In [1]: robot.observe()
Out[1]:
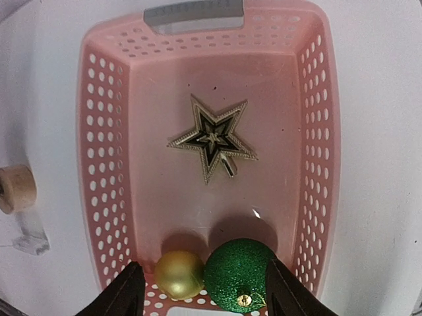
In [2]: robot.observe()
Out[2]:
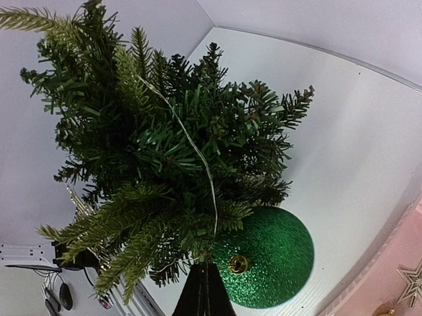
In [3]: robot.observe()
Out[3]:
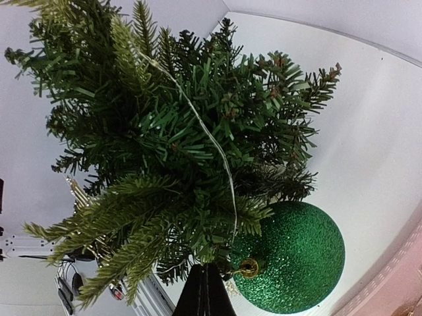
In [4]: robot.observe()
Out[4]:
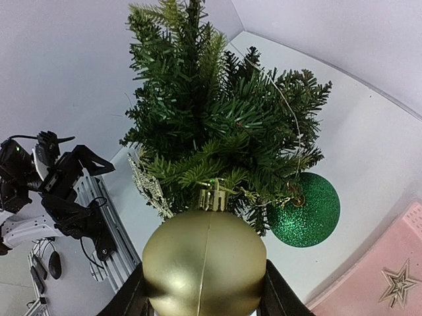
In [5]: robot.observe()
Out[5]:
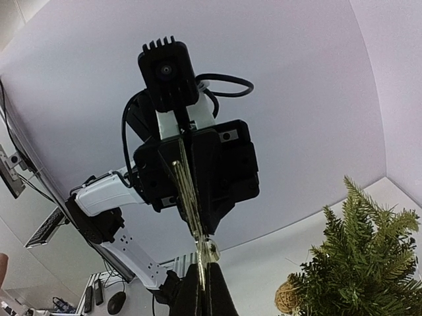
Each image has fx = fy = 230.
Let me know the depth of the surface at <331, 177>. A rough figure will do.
Roughly 63 cm.
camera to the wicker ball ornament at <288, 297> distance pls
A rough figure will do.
Roughly 27 cm.
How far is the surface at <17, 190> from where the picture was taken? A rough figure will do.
Roughly 50 cm.
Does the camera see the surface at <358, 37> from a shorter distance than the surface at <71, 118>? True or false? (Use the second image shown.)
False.
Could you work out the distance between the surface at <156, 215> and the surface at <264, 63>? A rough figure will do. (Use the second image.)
Roughly 49 cm.
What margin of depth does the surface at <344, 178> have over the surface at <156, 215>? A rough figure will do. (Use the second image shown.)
Roughly 20 cm.
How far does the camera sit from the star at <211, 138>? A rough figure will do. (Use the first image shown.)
Roughly 23 cm.
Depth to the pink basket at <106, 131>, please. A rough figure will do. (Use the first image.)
Roughly 21 cm.
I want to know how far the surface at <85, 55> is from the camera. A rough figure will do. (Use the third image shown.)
Roughly 10 cm.
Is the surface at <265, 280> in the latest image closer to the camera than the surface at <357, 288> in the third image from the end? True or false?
False.
